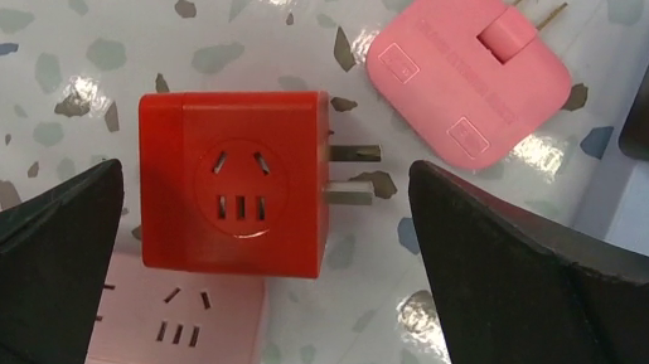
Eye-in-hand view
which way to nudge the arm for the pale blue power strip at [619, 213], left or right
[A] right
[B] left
A
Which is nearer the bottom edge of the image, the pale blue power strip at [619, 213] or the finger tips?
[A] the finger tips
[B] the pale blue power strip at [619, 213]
B
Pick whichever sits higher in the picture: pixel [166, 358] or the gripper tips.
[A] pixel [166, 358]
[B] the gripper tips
B
